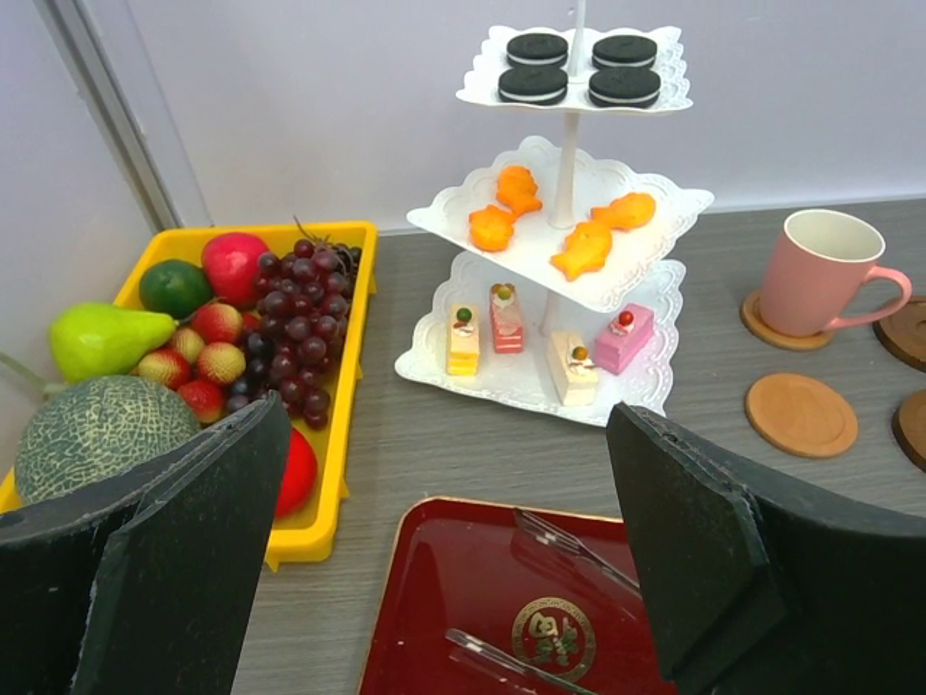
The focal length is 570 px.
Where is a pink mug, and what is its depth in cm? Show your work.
Location: (799, 293)
Edge pixels: (816, 210), (841, 328)
Span in pixels = √((841 − 816)² + (328 − 210)²) = 121 px
Actual span ≈ 11.3 cm
Distance = focal length × actual span / span in pixels = 570 × 11.3 / 121 = 53.2 cm
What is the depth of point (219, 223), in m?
0.71
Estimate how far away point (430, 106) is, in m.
0.64
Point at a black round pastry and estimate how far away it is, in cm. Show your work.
Location: (631, 87)
Edge pixels: (589, 88), (660, 88)
Span in pixels = 660 − 589 = 71 px
Actual span ≈ 4.4 cm
Distance = focal length × actual span / span in pixels = 570 × 4.4 / 71 = 35.3 cm
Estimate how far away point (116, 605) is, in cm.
7.3
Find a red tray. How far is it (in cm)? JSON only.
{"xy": [468, 572], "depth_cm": 41.3}
